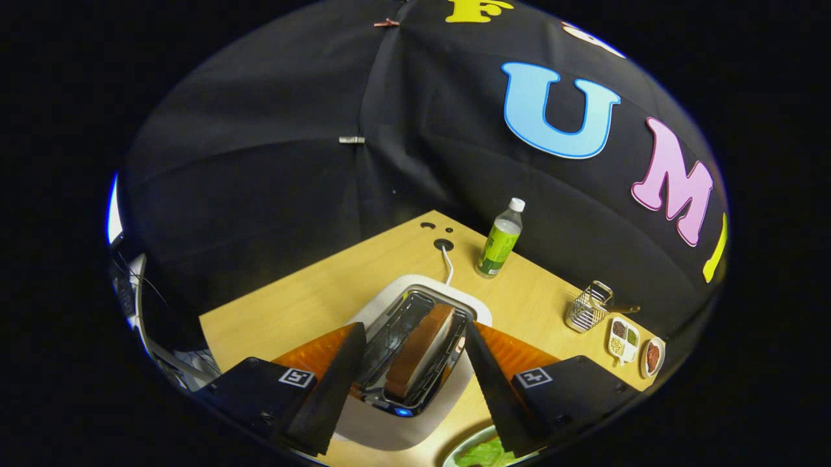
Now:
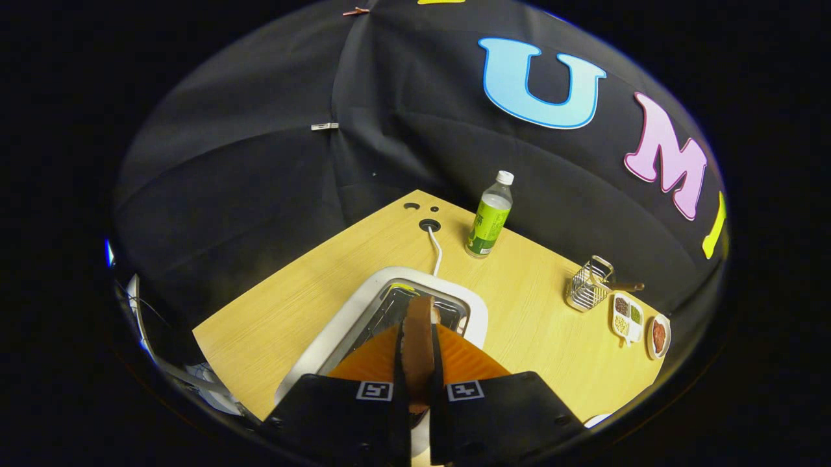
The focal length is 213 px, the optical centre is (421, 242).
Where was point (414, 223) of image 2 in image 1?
[429, 241]
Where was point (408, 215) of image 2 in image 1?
[423, 233]
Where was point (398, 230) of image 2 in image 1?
[413, 246]
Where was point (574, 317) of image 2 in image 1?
[572, 337]
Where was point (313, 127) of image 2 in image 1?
[340, 139]
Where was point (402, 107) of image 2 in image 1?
[426, 129]
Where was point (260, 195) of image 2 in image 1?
[283, 200]
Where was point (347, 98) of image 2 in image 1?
[375, 114]
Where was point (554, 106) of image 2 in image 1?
[568, 135]
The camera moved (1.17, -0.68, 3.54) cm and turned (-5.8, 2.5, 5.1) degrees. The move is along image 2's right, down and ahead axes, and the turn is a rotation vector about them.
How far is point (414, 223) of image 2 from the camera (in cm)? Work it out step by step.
In image 1: (429, 241)
Lens distortion: small
Corrected for the turn = (429, 241) rotated by (5.8, -2.5, -5.1) degrees = (419, 219)
Shift in x = 419 − 414 = 5 px, too small to triangulate
Estimated depth ≈ 56.1 cm
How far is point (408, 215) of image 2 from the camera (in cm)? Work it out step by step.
In image 1: (423, 233)
Lens distortion: small
Corrected for the turn = (423, 233) rotated by (5.8, -2.5, -5.1) degrees = (412, 212)
Shift in x = 412 − 408 = 4 px, too small to triangulate
Estimated depth ≈ 59.2 cm
